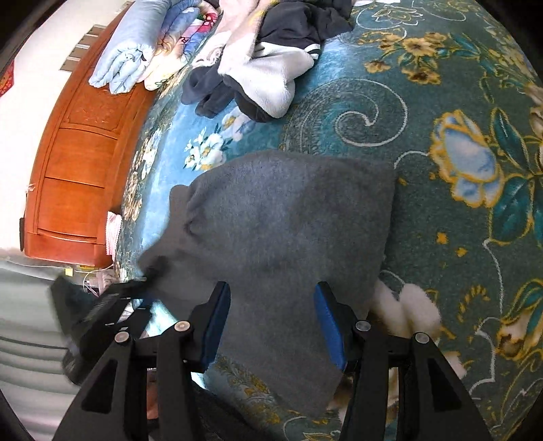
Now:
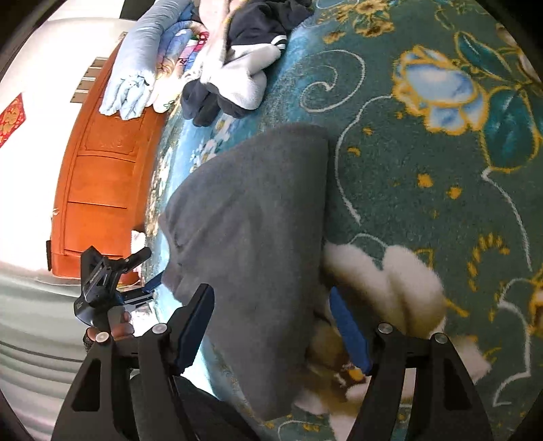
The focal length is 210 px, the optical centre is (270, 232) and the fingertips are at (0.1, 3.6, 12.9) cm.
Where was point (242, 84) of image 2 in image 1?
[274, 90]
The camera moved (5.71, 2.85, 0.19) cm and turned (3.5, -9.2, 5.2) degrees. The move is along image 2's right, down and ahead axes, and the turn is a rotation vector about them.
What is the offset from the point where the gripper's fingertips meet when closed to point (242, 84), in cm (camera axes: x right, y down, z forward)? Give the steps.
Same point in image 1: (274, 90)
Lens distortion: too large to triangulate
Estimated depth ≈ 20.1 cm
Right of the camera ≈ -3.4 cm
Down from the camera ≈ -17.5 cm
Offset = (right, down, depth) - fingertips = (-3.4, -17.5, 20.1) - (0.1, 3.6, 12.9) = (-3.5, -21.1, 7.2) cm
Is that point where the fingertips would close? no
